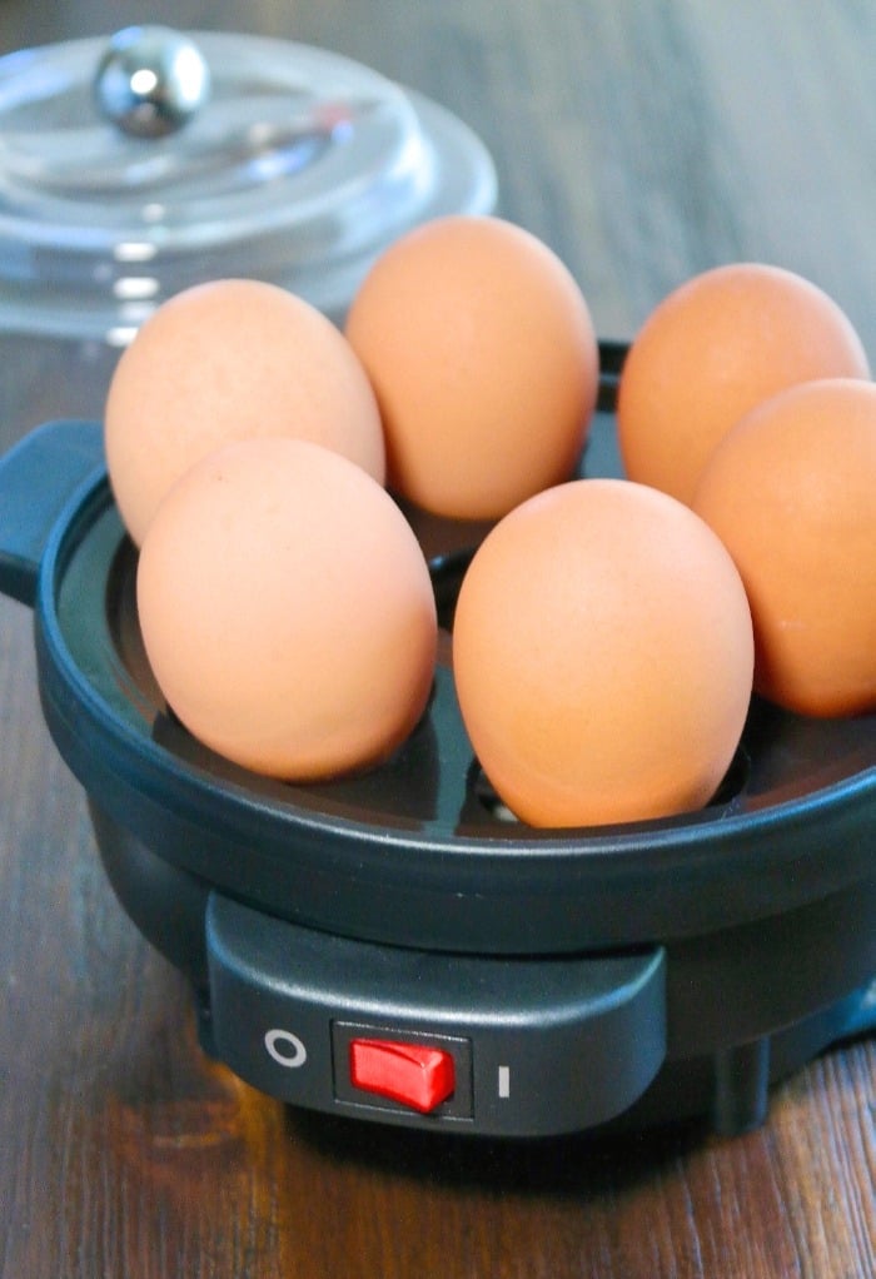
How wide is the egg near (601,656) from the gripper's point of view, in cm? 4.4 centimetres
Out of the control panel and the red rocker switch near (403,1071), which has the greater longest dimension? the control panel
